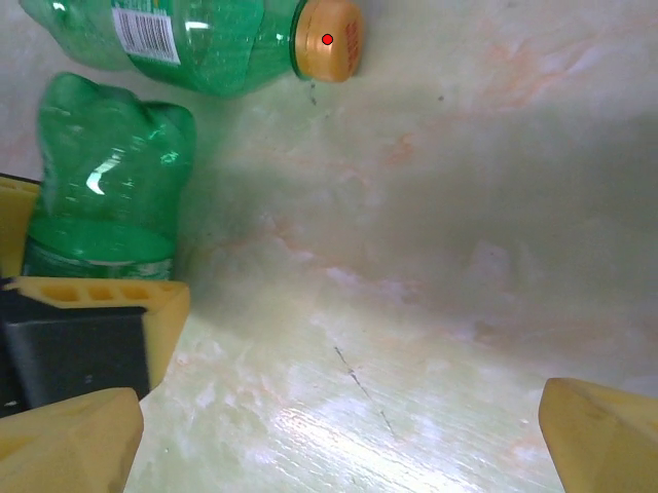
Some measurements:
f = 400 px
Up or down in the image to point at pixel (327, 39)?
up
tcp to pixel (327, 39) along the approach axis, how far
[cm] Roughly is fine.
9
